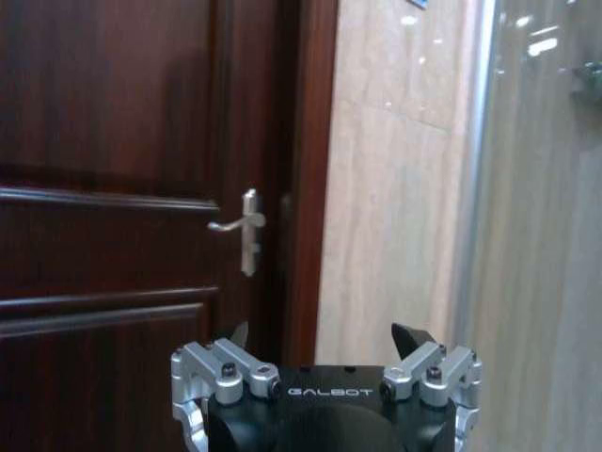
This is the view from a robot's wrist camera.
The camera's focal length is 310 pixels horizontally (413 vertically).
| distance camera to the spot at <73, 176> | 53.4 centimetres |
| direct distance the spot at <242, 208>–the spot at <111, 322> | 30.5 centimetres |
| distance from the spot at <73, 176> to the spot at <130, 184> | 8.7 centimetres |
